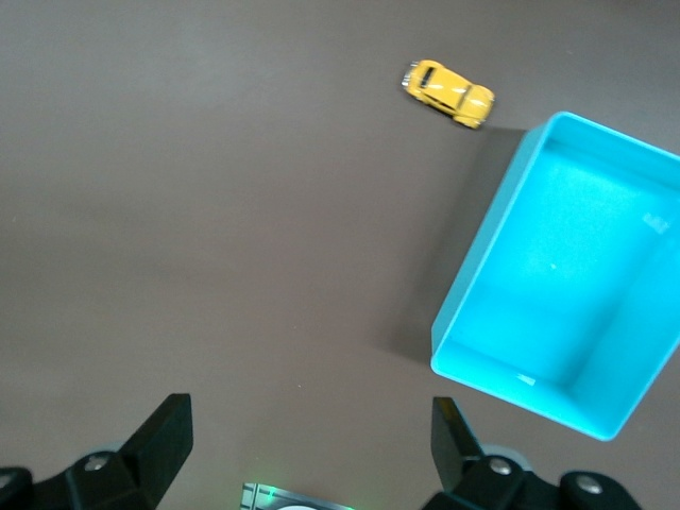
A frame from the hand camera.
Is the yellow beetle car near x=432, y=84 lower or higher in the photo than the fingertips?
In the photo, the yellow beetle car near x=432, y=84 appears higher than the fingertips.
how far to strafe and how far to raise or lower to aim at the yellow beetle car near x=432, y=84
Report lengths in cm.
Shift it 12.3 cm to the right and 22.7 cm up.
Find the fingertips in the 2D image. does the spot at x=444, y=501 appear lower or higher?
The spot at x=444, y=501 is lower in the 2D image.
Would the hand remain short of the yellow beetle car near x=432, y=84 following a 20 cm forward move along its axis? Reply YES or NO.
YES
